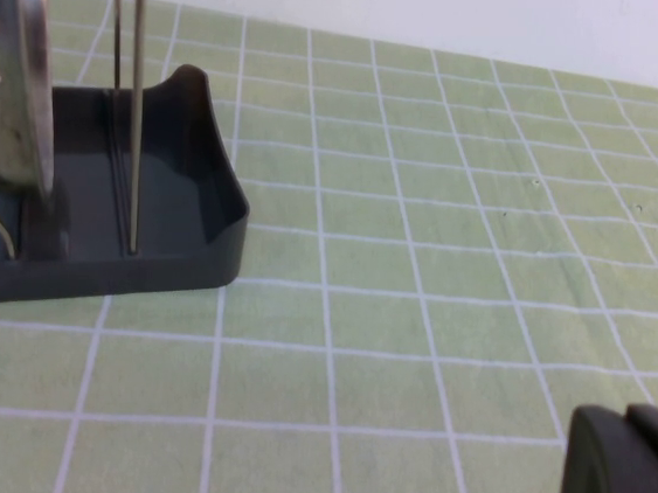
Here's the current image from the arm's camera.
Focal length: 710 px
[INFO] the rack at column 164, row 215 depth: 382mm
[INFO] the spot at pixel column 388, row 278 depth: 384mm
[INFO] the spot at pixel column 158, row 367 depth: 309mm
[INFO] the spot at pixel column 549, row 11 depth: 599mm
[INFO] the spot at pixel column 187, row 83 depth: 417mm
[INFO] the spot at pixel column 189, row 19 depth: 563mm
